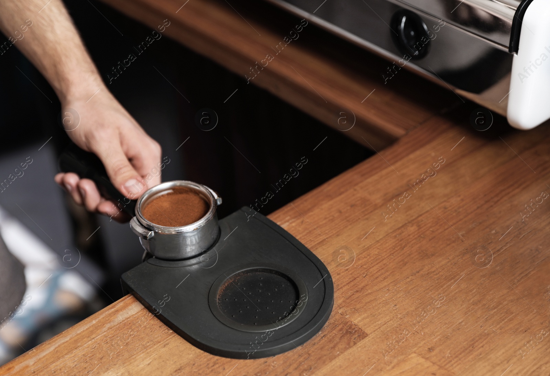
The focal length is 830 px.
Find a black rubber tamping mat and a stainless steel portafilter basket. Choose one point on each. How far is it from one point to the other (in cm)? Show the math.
Black rubber tamping mat: pixel (240, 291), depth ≈ 67.2 cm
Stainless steel portafilter basket: pixel (181, 234), depth ≈ 67.8 cm
Offset in the image plane ≈ 6.6 cm
Depth offset = 67.8 - 67.2 = 0.6 cm
Distance = sqrt(offset in the image plane^2 + depth offset^2) = sqrt(6.6^2 + 0.6^2) = 6.6 cm
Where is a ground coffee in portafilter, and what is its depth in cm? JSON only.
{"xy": [176, 208], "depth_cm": 71.2}
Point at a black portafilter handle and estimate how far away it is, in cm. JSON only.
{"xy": [95, 174], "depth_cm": 82.7}
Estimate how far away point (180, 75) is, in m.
0.98
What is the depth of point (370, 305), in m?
0.67
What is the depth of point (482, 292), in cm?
67.3
